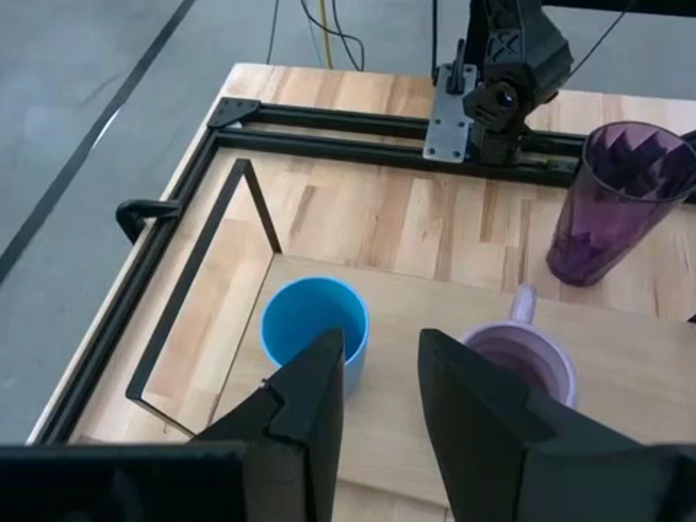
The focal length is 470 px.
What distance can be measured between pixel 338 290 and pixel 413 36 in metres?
2.138

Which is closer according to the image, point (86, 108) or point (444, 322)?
point (444, 322)

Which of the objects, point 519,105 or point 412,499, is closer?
point 412,499

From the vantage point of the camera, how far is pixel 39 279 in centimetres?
160.3

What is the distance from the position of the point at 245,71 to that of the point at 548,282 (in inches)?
21.73

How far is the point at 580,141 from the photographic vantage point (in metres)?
0.601

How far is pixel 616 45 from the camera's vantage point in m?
1.994

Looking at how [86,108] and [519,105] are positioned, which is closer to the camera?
[519,105]

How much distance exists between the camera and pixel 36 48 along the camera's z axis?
2400 millimetres

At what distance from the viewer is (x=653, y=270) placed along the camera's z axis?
50.6 centimetres

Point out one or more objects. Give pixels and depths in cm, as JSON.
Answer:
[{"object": "shelf", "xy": [625, 361], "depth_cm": 42.0}]

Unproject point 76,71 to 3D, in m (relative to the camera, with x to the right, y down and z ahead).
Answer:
(-1.334, -0.928, 2.265)

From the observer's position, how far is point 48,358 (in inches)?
56.49

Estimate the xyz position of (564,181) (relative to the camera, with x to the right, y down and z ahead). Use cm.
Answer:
(26.0, -9.5, 56.8)

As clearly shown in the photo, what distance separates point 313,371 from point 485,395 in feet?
0.093

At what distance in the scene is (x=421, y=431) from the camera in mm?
396

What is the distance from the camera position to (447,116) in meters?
0.616

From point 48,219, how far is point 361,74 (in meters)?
1.554
